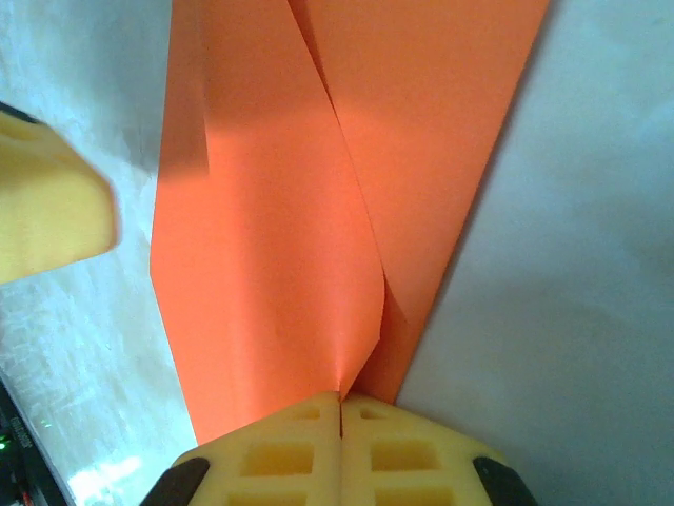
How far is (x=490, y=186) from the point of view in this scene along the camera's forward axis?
0.065 metres

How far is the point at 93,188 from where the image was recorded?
8.6 cm

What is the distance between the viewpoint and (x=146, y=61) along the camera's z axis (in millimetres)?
124

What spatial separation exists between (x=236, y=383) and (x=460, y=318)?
0.072 m

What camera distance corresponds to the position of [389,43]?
0.070 m

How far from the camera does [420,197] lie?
0.072 m

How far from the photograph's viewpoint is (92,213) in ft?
0.287

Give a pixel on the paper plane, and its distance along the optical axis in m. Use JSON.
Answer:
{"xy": [262, 242], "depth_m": 0.097}

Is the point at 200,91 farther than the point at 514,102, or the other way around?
the point at 200,91

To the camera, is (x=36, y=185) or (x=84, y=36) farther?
(x=84, y=36)

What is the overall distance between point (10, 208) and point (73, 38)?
108 mm

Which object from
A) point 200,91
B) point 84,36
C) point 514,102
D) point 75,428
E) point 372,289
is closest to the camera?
point 514,102

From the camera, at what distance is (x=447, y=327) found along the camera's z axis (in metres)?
0.074

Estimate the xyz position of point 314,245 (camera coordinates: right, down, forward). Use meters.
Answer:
(-0.005, -0.003, 0.088)

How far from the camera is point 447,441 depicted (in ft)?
0.227

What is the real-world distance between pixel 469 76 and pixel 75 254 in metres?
0.087

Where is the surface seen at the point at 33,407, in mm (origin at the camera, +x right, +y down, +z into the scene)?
(-244, 120, 329)

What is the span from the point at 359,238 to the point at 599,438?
0.050 meters
